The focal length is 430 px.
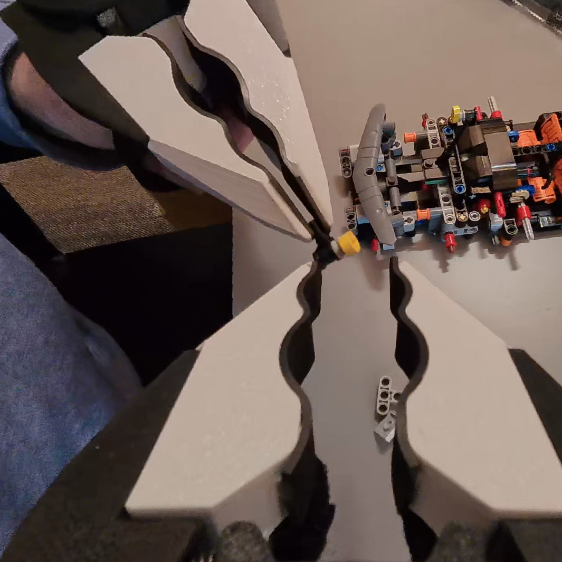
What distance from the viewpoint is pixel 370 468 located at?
23.9cm

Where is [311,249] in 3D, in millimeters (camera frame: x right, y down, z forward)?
(26, -22, 308)

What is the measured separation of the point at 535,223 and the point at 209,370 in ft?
0.86

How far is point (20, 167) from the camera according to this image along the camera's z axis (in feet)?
5.07

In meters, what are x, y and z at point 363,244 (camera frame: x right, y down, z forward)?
(0.062, -0.025, 0.300)

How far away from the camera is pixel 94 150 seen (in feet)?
0.93

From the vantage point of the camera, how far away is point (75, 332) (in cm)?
32.1

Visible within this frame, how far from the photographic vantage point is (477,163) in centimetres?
25.7

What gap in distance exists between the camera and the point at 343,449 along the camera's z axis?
0.813 ft

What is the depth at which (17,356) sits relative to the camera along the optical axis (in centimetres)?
27.7

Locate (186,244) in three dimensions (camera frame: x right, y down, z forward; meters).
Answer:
(-0.088, -0.035, 0.460)

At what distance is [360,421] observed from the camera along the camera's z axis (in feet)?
0.82

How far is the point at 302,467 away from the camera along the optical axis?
0.07 meters
